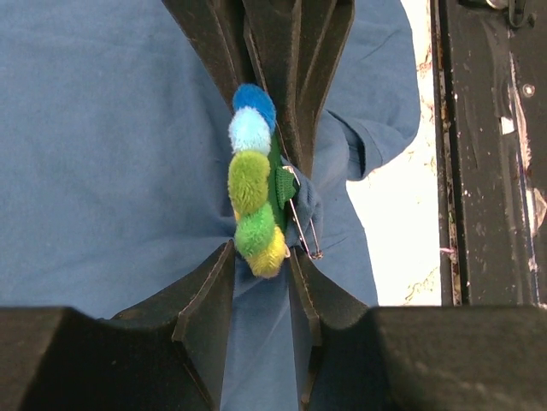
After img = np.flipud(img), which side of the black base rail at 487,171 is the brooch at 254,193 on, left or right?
Left
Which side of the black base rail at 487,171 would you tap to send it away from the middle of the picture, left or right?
Left
